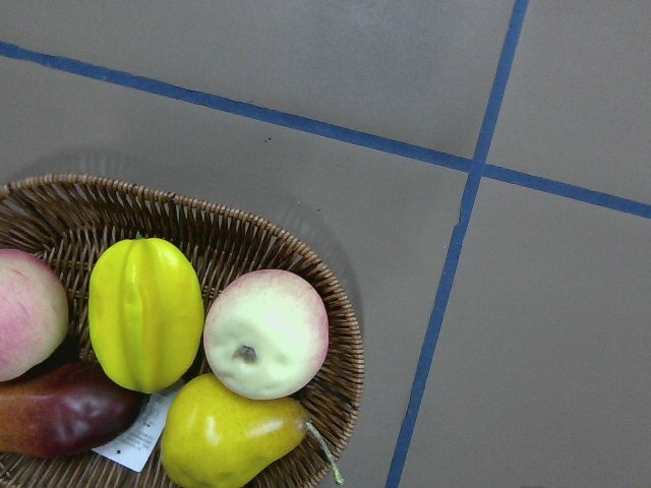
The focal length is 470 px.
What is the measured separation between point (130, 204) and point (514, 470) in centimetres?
35.7

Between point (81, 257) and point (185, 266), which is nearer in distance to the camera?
point (185, 266)

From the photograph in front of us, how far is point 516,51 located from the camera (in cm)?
35.3

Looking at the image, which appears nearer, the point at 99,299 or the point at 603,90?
the point at 99,299

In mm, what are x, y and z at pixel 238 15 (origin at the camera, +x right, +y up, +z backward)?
(-65, 168, -349)

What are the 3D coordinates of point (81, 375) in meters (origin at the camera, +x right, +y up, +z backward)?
(-0.164, -0.089, -0.315)

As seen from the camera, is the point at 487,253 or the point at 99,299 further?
the point at 487,253

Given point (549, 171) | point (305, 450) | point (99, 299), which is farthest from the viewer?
point (549, 171)

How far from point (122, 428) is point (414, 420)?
0.214m

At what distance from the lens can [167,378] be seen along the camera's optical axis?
1.012 feet

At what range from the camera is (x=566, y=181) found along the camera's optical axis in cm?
36.0

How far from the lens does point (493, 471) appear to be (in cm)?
37.5

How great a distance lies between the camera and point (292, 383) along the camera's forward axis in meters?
0.286

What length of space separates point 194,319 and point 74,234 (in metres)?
0.118

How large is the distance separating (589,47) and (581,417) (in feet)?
0.942

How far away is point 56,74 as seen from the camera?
350mm

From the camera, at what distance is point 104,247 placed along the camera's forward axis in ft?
1.142

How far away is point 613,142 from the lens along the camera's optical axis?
0.358 meters

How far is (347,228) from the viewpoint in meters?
0.360

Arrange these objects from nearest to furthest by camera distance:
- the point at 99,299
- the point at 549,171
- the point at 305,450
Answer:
the point at 99,299 < the point at 305,450 < the point at 549,171

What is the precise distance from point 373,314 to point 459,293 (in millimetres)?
68

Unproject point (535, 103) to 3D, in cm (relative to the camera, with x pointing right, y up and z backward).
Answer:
(15.8, 10.5, -35.6)

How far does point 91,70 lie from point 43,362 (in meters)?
0.215
